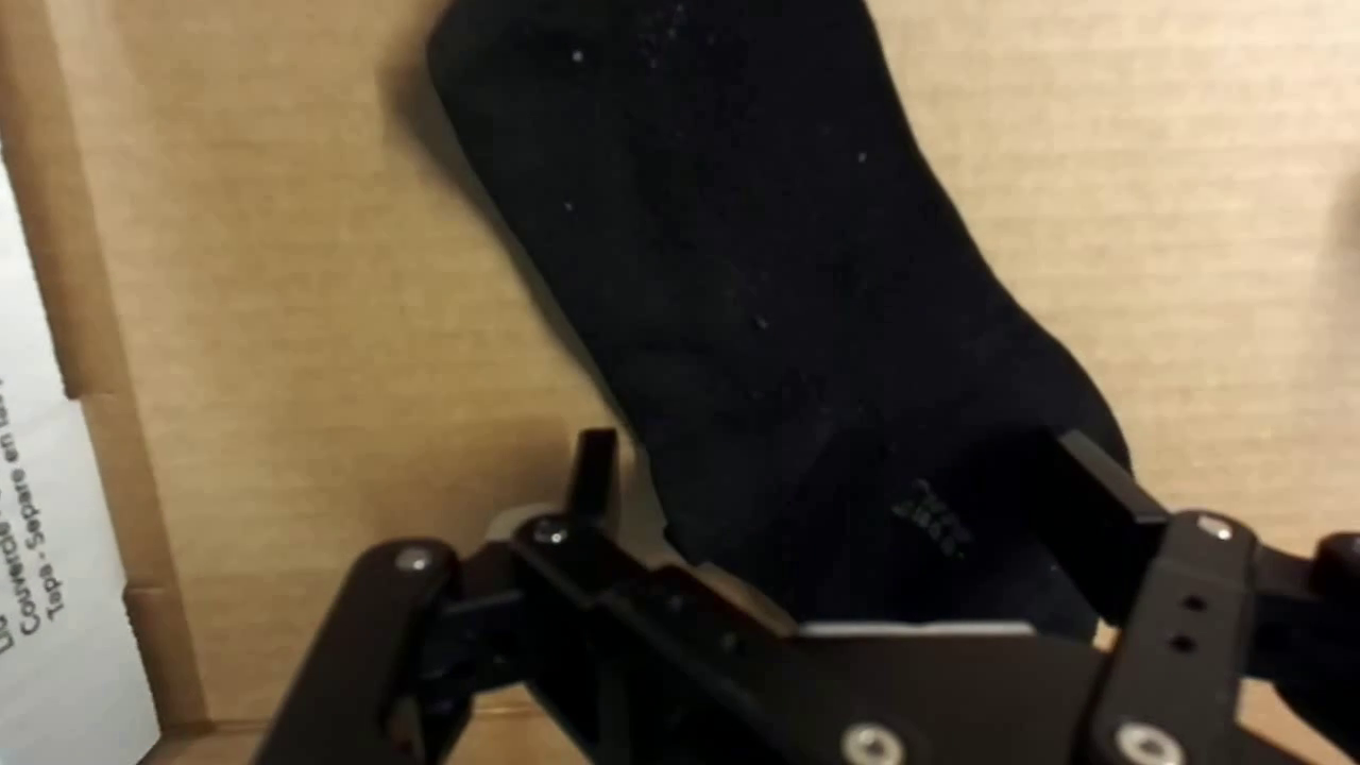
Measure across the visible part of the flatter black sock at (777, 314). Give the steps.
Real size ≈ 7.9 cm
Edges: (618, 400), (958, 217)
Size in pixels = √((958 − 618)² + (400 − 217)²) = 386 px
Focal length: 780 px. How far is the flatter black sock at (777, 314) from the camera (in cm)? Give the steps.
Distance from the camera = focal length × real size ÷ size in pixels = 780 × 7.9 ÷ 386 = 16.0 cm
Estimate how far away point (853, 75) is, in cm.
14.6
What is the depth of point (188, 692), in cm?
18.3
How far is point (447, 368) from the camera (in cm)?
16.5
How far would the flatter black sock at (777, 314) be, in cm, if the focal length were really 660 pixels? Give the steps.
Distance from the camera = focal length × real size ÷ size in pixels = 660 × 7.9 ÷ 386 = 13.5 cm
